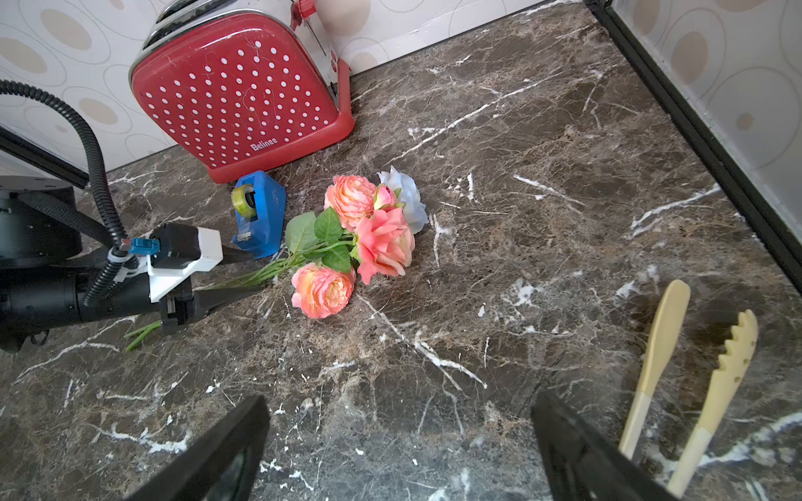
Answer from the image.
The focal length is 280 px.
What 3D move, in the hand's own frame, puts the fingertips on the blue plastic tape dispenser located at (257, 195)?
Left by 0.213 meters, down by 0.030 meters, forward by 0.335 meters
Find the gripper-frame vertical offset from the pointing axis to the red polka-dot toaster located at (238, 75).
Up by 0.113 meters
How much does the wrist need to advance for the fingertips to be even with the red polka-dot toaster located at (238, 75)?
Roughly 0.346 meters
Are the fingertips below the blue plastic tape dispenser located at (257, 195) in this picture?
Yes
